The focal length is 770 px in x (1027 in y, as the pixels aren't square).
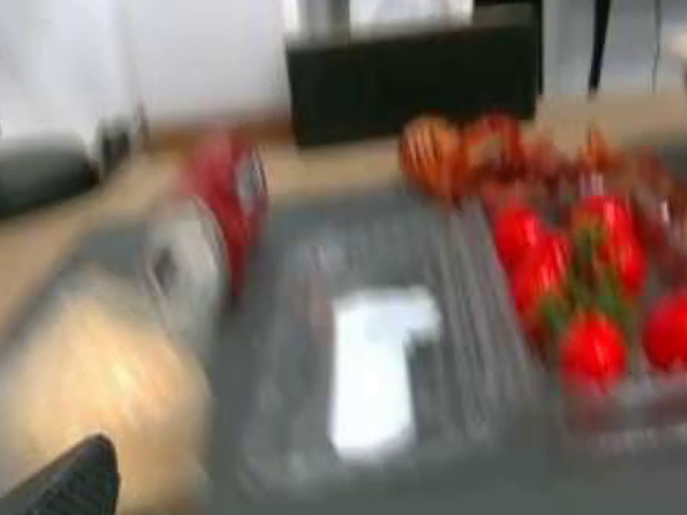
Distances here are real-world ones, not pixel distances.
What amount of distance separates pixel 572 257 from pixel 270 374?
15.3 cm

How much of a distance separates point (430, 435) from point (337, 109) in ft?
1.49

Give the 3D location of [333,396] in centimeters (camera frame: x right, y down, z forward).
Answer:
(-0.4, 4.6, 33.9)

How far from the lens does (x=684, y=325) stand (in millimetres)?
302

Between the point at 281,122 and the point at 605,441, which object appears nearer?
the point at 605,441

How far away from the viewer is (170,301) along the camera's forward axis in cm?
42.4

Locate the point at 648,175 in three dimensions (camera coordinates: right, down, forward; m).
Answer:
(0.184, -0.036, 0.472)

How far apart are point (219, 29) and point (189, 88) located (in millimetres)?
54

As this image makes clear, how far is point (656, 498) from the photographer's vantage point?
0.26 meters

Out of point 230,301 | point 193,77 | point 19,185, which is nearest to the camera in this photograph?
point 230,301

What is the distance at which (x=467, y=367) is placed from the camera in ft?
1.08

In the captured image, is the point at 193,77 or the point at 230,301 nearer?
the point at 230,301

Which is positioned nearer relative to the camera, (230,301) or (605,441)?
(605,441)

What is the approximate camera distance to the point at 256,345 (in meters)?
0.40

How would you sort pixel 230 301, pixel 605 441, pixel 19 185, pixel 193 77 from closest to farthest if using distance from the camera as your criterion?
pixel 605 441 → pixel 230 301 → pixel 19 185 → pixel 193 77

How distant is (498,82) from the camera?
727 millimetres

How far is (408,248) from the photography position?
45.3 centimetres

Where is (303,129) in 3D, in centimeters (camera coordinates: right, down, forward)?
(-3.6, -8.5, 72.9)

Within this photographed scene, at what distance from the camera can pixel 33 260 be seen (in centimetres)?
56.6

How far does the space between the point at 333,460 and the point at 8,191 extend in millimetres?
455

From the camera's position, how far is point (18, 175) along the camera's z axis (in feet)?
2.23

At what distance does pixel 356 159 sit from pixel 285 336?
33.0 centimetres

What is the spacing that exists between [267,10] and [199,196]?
376mm
